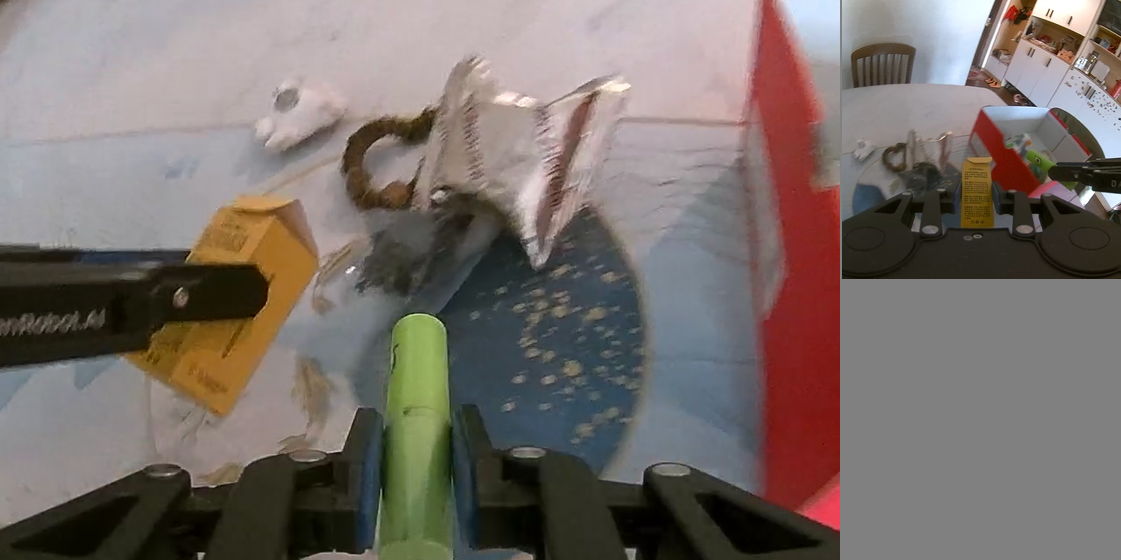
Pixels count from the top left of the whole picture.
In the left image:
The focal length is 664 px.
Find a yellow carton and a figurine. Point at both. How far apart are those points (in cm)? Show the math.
Yellow carton: pixel (229, 356), depth ≈ 22.6 cm
Figurine: pixel (297, 111), depth ≈ 38.6 cm
Gap in the image plane ≈ 12.6 cm
Depth gap = 38.6 − 22.6 = 16.0 cm
Total distance = √(gap in the image plane² + depth gap²) = √(12.6² + 16.0²) = 20.4 cm
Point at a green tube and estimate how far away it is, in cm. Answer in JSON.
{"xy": [413, 445], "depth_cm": 12.1}
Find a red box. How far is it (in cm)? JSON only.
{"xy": [811, 295], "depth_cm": 19.2}
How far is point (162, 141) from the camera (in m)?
0.445
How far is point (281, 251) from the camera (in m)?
0.239
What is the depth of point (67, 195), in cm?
43.9
